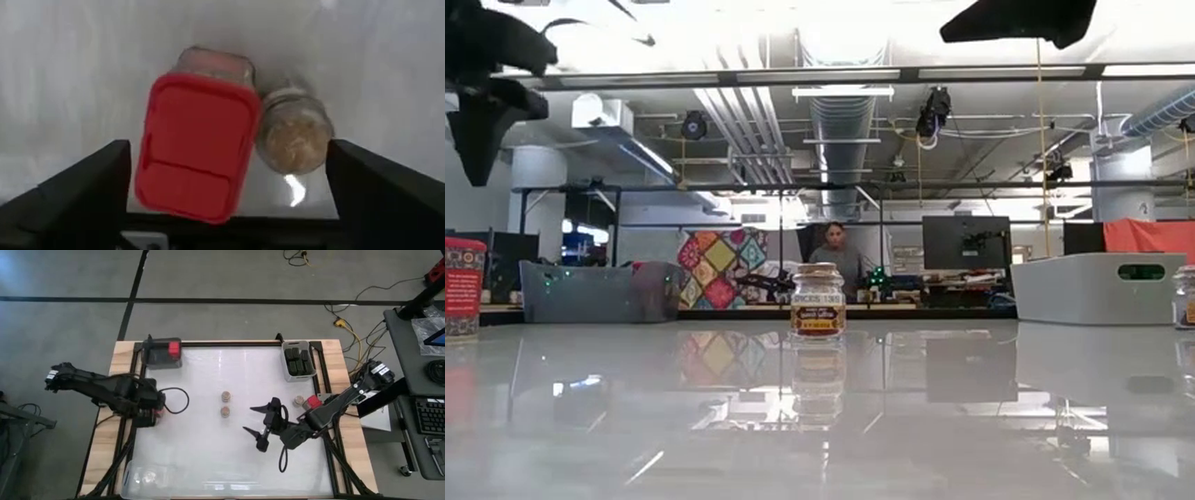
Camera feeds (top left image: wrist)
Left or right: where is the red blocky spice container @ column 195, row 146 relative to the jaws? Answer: Left
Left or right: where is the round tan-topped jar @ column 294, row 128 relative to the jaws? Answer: Right
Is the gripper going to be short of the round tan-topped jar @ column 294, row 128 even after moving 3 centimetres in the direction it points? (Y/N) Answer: Y
